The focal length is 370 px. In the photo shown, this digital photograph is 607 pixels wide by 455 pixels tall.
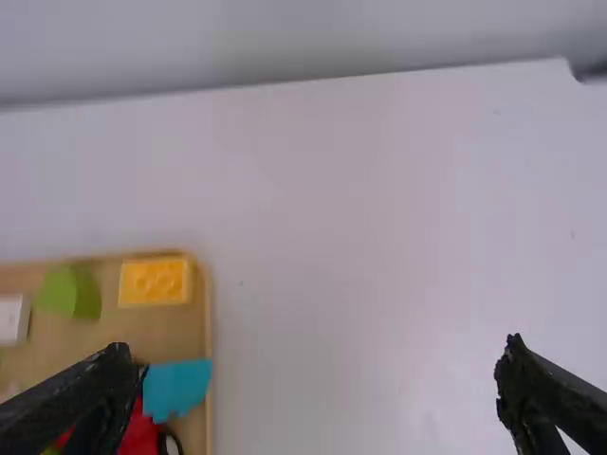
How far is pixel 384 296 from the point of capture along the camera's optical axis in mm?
280

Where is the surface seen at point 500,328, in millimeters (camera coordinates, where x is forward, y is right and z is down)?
(269, 138, 71)

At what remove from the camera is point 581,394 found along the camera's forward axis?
6.7cm

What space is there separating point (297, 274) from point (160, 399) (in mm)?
124

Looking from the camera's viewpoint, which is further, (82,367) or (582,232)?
(582,232)

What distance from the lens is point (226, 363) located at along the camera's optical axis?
0.269 m

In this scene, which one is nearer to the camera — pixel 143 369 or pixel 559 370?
pixel 559 370

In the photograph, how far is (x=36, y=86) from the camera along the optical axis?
1.166ft

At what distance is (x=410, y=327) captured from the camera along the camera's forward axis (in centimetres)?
27.2

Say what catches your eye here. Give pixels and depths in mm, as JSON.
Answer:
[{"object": "light-brown wooden parts tray", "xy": [206, 327], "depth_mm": 273}, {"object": "blue plastic block", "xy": [176, 387], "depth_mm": 234}, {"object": "yellow studded brick", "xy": [155, 280], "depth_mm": 267}]

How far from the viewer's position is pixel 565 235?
0.949ft

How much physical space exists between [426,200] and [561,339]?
0.461 ft

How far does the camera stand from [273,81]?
1.219 feet

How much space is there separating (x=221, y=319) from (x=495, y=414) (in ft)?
0.672

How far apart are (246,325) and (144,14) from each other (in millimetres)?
260

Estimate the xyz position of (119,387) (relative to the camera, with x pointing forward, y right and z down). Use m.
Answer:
(0.088, -0.046, 0.037)

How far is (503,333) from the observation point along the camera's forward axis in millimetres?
268

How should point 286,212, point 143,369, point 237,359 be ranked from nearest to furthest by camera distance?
point 143,369 < point 237,359 < point 286,212
